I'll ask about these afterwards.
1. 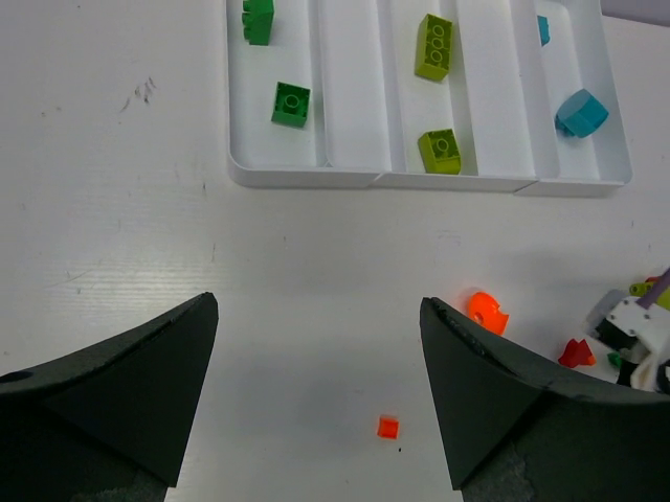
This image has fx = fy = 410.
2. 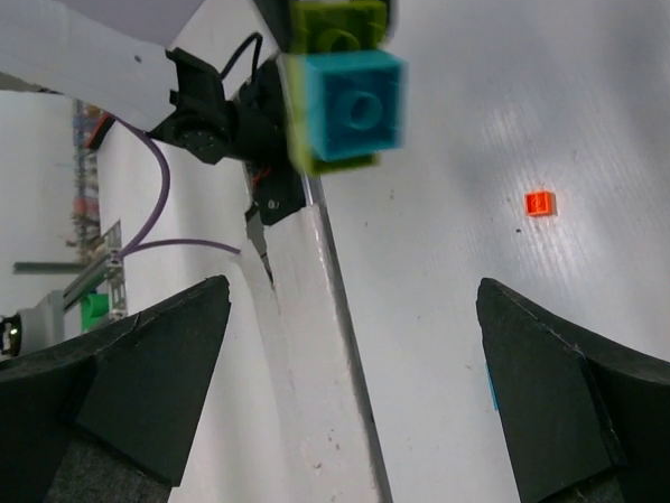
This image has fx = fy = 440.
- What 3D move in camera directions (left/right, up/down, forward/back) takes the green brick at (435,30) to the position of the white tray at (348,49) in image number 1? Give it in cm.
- left: 9.8 cm, then down: 2.9 cm, then back: 1.5 cm
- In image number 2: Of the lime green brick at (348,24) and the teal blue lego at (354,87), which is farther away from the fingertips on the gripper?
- the lime green brick
